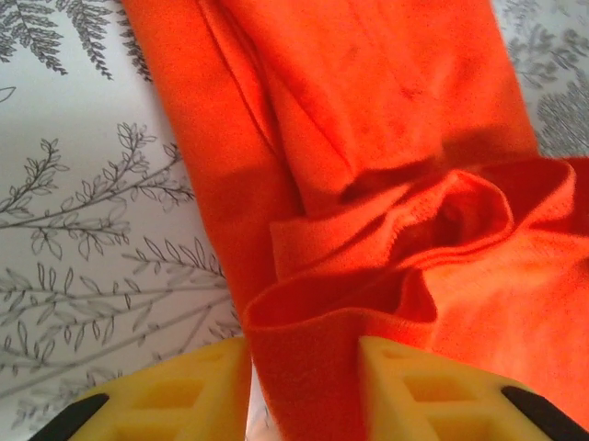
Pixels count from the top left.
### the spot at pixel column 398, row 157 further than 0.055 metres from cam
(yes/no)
yes

